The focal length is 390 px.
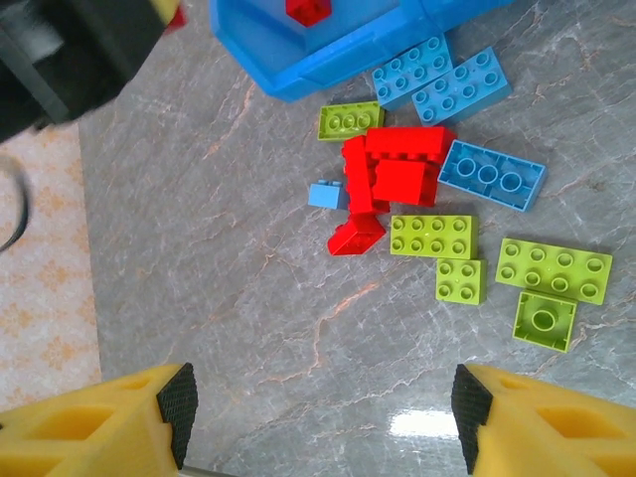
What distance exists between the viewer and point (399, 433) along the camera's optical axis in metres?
0.328

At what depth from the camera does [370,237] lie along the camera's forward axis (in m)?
0.328

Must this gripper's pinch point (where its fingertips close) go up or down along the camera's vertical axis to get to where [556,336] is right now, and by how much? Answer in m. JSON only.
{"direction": "down", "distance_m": 0.030}

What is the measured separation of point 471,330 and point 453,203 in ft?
0.322

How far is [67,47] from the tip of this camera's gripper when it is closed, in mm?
168

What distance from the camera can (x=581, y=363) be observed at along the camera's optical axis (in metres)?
0.251

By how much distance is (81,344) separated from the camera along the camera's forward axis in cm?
72.5

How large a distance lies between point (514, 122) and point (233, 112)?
0.313 m

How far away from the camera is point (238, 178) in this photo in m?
0.454

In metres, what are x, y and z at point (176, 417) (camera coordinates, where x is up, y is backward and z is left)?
(-0.039, -0.083, 0.031)

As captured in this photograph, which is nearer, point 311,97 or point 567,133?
point 567,133

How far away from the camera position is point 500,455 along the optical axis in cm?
7.1

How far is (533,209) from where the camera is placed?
0.269 metres

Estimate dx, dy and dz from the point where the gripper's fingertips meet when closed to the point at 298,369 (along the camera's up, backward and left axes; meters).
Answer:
(-0.102, -0.303, 0.024)

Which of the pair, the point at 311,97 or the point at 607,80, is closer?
the point at 607,80

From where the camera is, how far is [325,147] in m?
0.378

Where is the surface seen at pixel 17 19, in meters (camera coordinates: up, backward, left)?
(0.078, -0.139, 0.110)

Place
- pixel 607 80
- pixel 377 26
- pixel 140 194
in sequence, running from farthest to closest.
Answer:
1. pixel 140 194
2. pixel 377 26
3. pixel 607 80

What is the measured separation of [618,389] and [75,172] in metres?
0.910

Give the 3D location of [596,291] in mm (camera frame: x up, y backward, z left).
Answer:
(-34, -235, -168)

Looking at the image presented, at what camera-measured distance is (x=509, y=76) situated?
10.97 inches

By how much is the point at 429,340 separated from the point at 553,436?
0.865 feet

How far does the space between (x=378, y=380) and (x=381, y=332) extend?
43mm

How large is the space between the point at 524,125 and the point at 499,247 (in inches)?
3.47

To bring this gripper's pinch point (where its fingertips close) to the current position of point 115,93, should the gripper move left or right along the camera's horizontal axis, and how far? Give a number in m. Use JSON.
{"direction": "left", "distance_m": 0.098}

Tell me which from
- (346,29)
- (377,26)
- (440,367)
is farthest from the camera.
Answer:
(346,29)

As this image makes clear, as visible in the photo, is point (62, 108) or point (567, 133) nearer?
point (62, 108)
